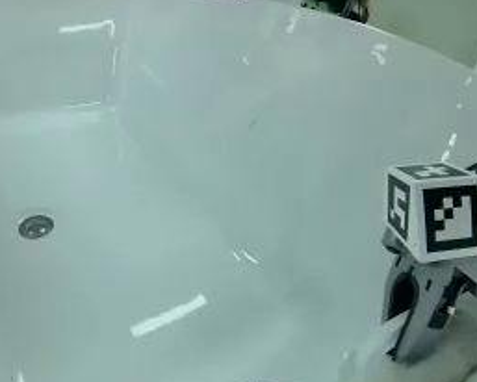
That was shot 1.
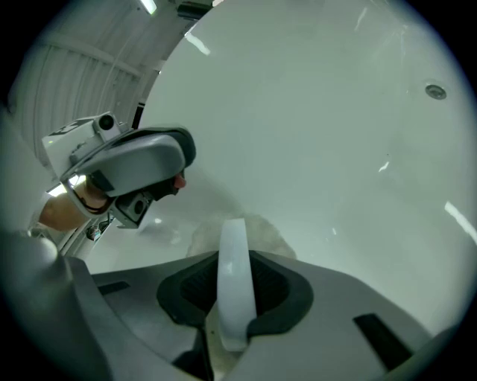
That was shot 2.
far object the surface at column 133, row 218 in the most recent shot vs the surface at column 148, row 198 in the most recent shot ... surface at column 148, row 198 in the most recent shot
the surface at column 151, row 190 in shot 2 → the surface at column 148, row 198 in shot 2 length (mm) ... 18
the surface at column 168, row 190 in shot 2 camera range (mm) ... 146
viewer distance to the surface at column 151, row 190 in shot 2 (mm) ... 138
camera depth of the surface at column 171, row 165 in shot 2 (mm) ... 79
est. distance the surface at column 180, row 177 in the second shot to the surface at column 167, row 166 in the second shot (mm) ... 65
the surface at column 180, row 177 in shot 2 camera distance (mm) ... 138
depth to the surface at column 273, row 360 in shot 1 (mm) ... 372
